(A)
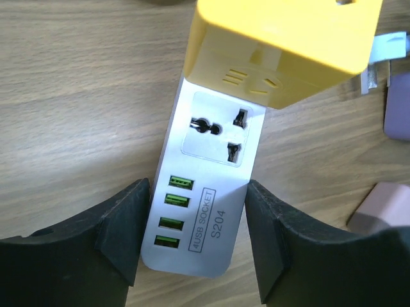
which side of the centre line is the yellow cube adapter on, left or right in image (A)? right
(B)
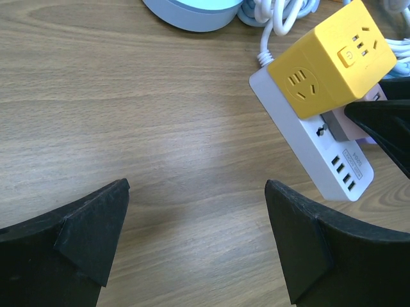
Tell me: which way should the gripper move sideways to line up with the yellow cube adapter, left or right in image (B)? right
